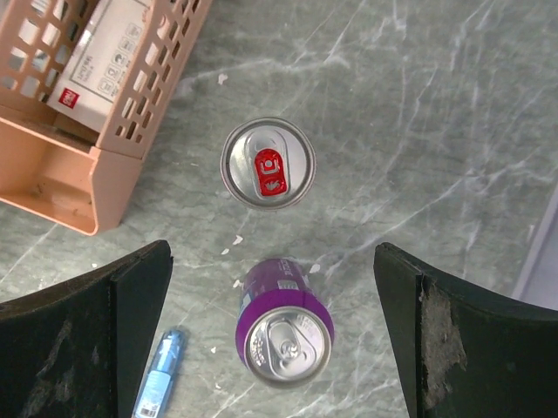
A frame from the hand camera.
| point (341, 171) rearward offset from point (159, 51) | 75 mm |
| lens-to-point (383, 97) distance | 322 mm |
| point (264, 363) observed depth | 211 mm |
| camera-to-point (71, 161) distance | 298 mm |
